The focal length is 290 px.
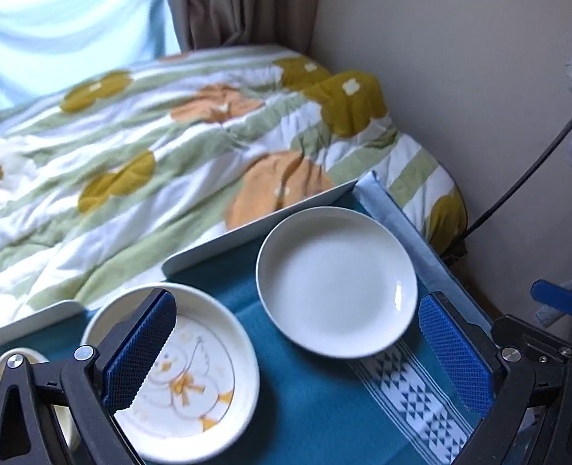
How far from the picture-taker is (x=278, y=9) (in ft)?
3.229

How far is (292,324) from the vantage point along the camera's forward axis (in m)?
0.276

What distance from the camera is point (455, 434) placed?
0.732ft

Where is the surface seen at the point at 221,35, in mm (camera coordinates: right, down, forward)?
(-288, -832, 1013)

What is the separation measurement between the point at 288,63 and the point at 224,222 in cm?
68.7

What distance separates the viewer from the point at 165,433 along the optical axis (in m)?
0.202

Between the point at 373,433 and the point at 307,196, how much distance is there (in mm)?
484

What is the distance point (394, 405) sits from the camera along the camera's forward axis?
0.808 ft

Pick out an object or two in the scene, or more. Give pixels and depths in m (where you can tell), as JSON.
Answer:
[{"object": "wall", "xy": [463, 39], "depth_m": 0.600}, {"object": "black cable", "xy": [523, 180]}, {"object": "flowered quilt", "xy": [133, 142], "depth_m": 0.622}, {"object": "teal cloth", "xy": [322, 420], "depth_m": 0.233}, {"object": "plain white plate", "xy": [336, 281], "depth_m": 0.318}]

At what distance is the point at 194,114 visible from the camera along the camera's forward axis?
68.4 centimetres

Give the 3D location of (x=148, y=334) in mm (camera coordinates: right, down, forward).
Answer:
(-48, 36, 89)

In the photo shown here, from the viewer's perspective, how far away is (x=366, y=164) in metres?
0.707

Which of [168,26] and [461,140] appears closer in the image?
[461,140]

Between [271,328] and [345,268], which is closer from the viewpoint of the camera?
[271,328]

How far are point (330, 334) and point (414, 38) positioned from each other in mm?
951

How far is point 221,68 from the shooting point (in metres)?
0.820

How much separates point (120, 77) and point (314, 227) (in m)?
0.860

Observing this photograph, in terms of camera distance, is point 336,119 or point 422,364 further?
point 336,119
